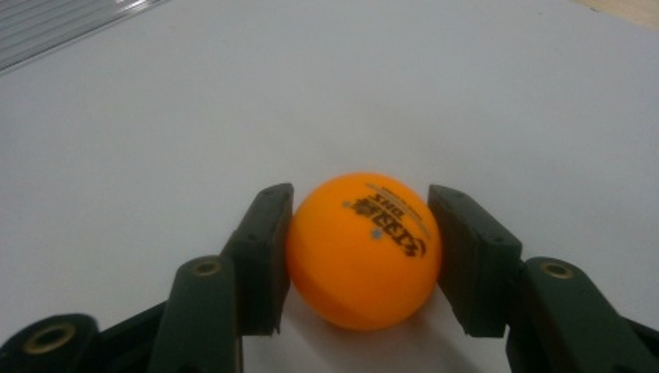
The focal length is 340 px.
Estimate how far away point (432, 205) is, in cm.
8.9
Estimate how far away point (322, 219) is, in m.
0.073
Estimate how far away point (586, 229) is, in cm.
11.8
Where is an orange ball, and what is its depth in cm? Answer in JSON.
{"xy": [361, 249], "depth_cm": 6.8}
